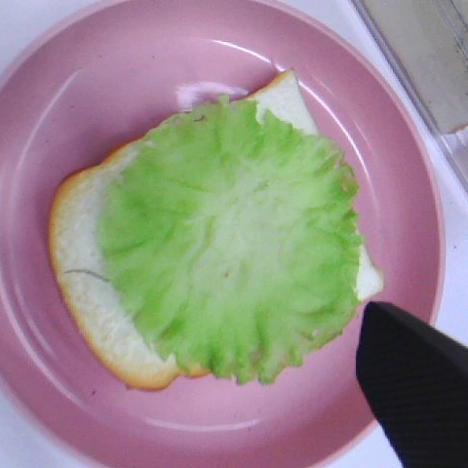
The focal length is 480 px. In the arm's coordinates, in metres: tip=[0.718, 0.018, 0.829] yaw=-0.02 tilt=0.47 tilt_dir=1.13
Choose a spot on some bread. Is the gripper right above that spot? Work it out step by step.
Bread: pixel (108, 331)
Where the gripper would land: (126, 302)
Offset right in the image ≈ -0.006 m
Offset up in the image ≈ -0.011 m
Image right, in the arm's axes = (cos(yaw), sin(yaw)) = (cos(-0.02), sin(-0.02)) = (1.000, -0.020)
Image up, in the arm's axes = (-sin(yaw), cos(yaw)) = (0.020, 1.000)
Move = offset right * image right + offset up * image up = -0.006 * (1.000, -0.020) + (-0.011) * (0.020, 1.000) = (-0.006, -0.011) m
New position = tip + move = (0.718, 0.018) + (-0.006, -0.011) = (0.712, 0.007) m
Length of the move = sqrt((-0.006)^2 + (-0.011)^2) = 0.013 m
Lined up (within 0.02 m)? 0.013 < 0.02, so yes
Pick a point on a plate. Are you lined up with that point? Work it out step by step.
Plate: pixel (124, 63)
Where the gripper would land: (126, 302)
Offset right in the image ≈ -0.001 m
Offset up in the image ≈ 0.101 m
Image right, in the arm's axes = (cos(yaw), sin(yaw)) = (cos(-0.02), sin(-0.02)) = (1.000, -0.020)
Image up, in the arm's axes = (-sin(yaw), cos(yaw)) = (0.020, 1.000)
Move = offset right * image right + offset up * image up = -0.001 * (1.000, -0.020) + 0.101 * (0.020, 1.000) = (0.001, 0.101) m
New position = tip + move = (0.718, 0.018) + (0.001, 0.101) = (0.719, 0.119) m
Length of the move = sqrt(0.001^2 + 0.101^2) = 0.101 m
Lined up (within 0.02 m)? 0.101 >= 0.02, so no
